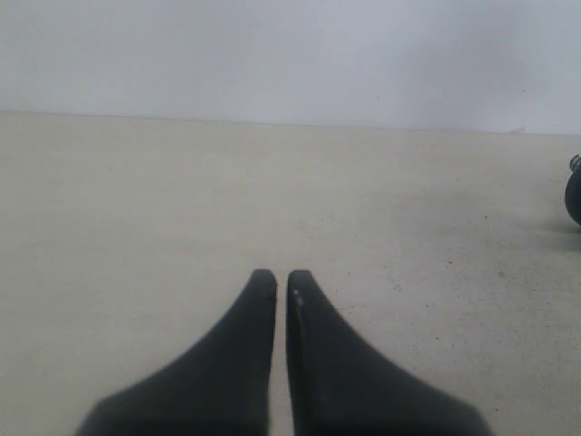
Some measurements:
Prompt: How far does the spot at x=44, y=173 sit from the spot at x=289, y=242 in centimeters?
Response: 30.7 cm

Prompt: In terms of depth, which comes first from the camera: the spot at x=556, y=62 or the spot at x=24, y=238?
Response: The spot at x=24, y=238

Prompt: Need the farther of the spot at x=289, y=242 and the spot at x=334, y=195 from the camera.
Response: The spot at x=334, y=195

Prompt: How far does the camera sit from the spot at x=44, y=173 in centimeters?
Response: 52.6 cm

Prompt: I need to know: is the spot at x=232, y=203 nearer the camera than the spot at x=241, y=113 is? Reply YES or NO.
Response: YES

